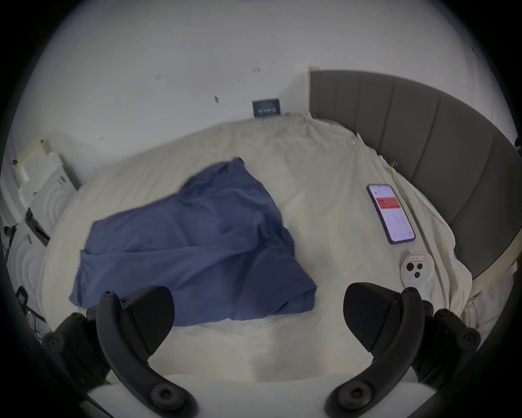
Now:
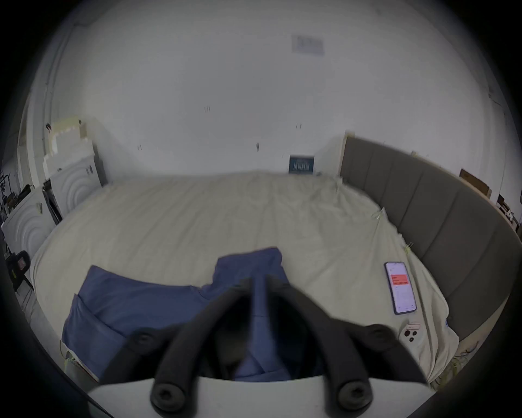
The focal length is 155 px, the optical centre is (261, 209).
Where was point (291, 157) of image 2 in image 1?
[254, 102]
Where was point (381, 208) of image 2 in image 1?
[355, 134]
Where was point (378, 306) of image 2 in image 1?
[365, 234]
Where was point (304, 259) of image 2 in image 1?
[267, 191]
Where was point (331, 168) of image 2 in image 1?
[299, 106]
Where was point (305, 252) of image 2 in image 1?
[269, 184]
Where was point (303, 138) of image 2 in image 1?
[263, 82]
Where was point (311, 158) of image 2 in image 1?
[276, 100]
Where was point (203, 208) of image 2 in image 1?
[165, 169]
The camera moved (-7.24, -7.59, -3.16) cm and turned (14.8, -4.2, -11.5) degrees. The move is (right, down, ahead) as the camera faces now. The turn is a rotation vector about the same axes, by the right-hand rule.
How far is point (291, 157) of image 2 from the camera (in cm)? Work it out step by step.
Same point in image 1: (254, 102)
Lens distortion: too large to triangulate
Depth: about 101.2 cm
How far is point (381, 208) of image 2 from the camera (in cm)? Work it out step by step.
Same point in image 1: (355, 134)
Lens distortion: too large to triangulate
Depth: about 52.8 cm
